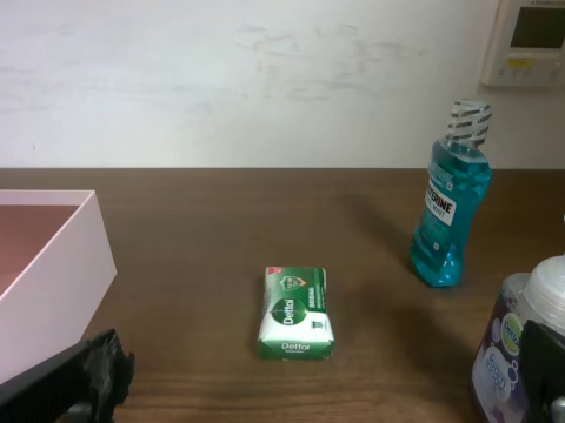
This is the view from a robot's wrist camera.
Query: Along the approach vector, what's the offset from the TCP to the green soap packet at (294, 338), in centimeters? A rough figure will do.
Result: 15
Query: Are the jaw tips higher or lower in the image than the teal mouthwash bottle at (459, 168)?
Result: lower
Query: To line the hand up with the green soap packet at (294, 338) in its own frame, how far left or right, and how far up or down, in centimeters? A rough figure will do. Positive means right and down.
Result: -1, 13
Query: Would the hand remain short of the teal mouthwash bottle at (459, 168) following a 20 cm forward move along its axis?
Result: yes
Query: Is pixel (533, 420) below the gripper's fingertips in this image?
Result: yes
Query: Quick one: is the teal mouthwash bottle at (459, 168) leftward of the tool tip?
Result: no
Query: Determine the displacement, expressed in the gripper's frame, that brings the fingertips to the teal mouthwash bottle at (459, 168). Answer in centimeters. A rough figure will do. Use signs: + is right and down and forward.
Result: 13, 3, 24
